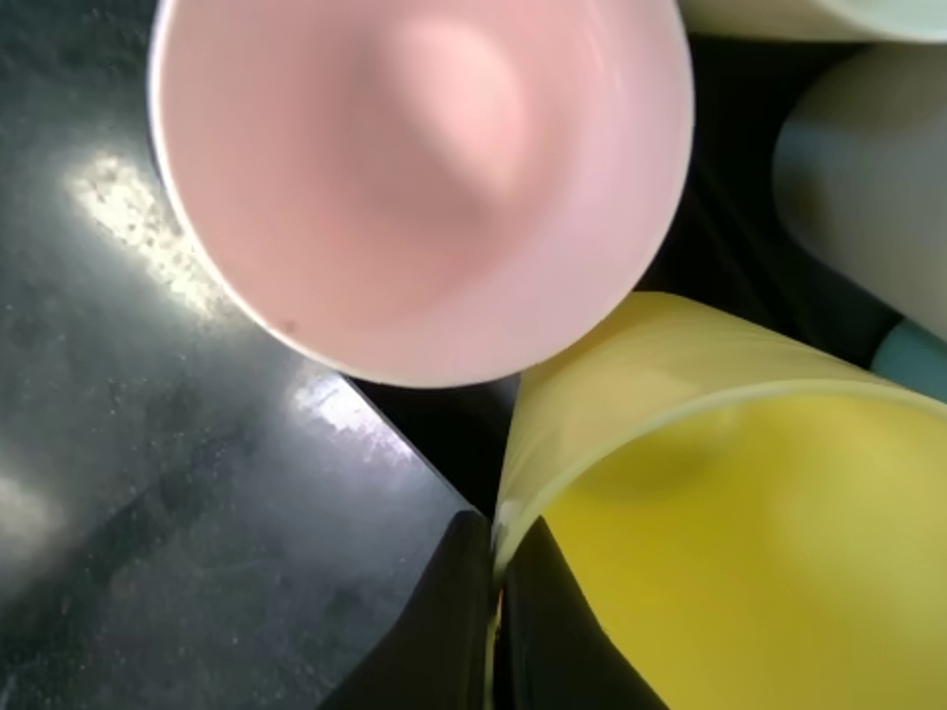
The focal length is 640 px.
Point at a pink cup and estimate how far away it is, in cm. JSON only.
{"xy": [425, 148], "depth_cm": 14.6}
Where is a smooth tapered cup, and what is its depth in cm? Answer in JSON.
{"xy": [942, 158], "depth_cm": 11.1}
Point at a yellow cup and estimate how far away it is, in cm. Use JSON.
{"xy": [815, 535], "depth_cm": 13.0}
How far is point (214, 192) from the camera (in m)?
0.092
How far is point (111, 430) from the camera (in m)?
0.195
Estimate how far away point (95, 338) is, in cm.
18.5
